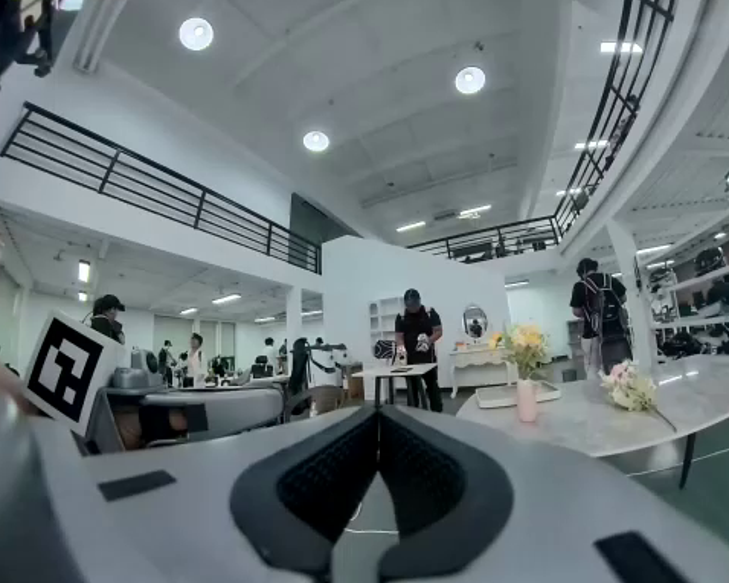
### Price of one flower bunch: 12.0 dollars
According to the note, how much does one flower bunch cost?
One flower bunch costs 12.0 dollars.

### what is distance of the point at x=369, y=209 to the camera
24.8 feet

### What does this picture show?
A wide-angle view over a black two-fingered gripper shows a large white room with people, tables, flowers and an upper level with black railings.

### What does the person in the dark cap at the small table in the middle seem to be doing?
Handling items at the table

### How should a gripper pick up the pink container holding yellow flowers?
Gently, keeping it upright

### the depth at the vase seen at x=526, y=400?
1.8 feet

